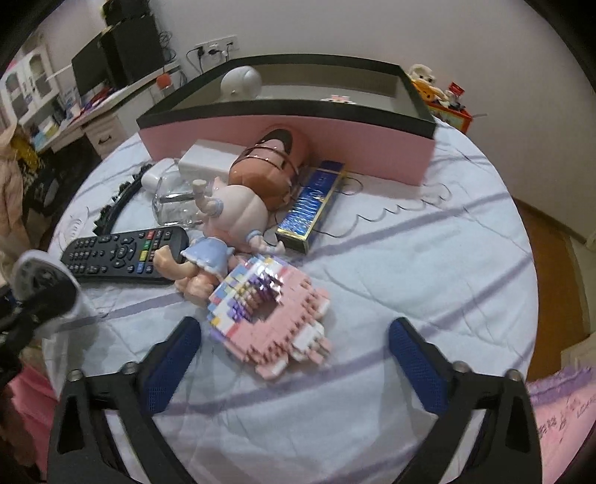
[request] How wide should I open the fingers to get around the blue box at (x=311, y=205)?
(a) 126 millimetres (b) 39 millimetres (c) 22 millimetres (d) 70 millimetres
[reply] c
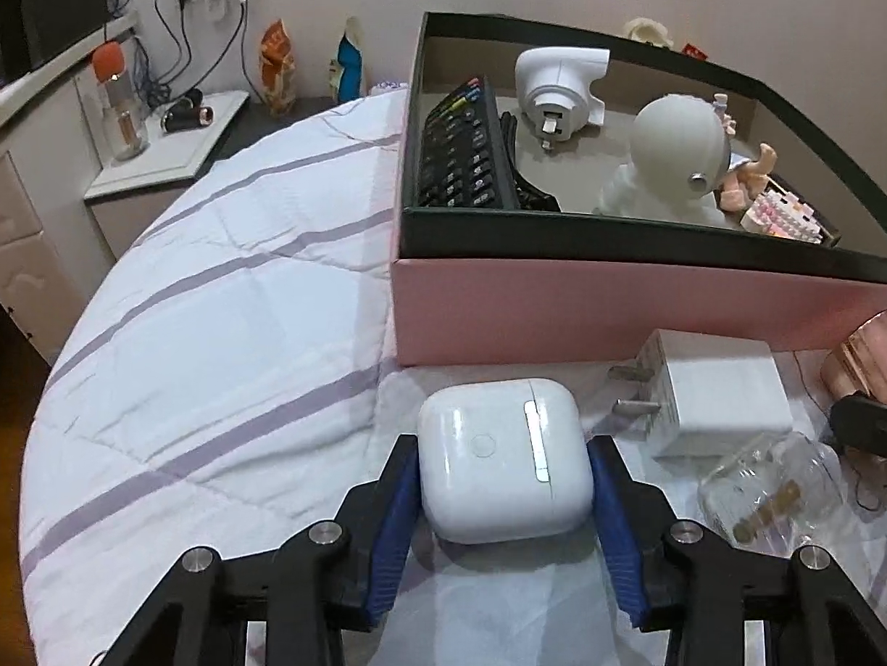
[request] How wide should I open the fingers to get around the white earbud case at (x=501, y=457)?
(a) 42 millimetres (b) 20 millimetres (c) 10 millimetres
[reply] a
